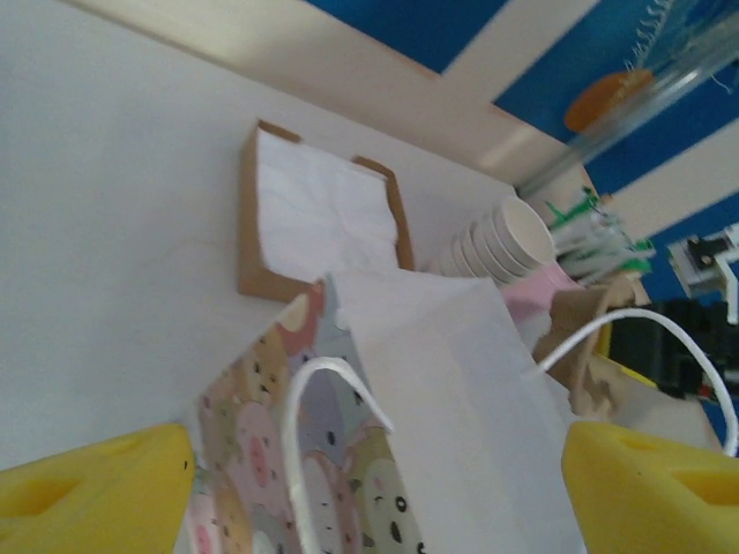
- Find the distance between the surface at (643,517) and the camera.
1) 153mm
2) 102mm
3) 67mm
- 3
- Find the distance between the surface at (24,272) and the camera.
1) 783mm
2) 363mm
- 2
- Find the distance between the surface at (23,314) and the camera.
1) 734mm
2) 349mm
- 2
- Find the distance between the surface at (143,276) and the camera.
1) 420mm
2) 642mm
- 1
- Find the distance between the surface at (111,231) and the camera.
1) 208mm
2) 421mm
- 2
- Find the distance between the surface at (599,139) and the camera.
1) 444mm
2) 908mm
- 2
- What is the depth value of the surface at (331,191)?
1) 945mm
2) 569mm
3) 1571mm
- 2
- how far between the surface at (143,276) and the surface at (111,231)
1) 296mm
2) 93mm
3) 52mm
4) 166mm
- 3
